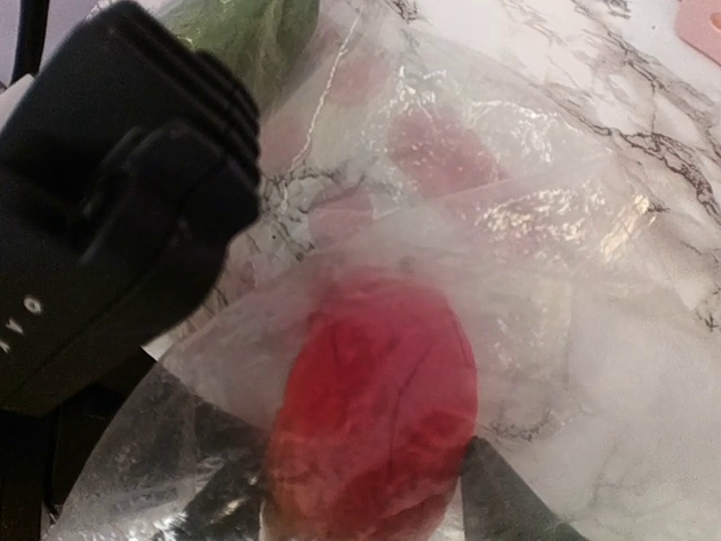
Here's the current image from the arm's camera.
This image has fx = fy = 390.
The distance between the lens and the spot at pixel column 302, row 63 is 6.2 in.
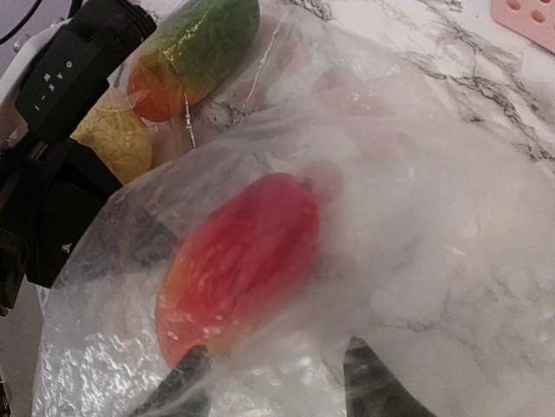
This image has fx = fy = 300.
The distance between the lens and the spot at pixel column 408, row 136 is 5.4 in.
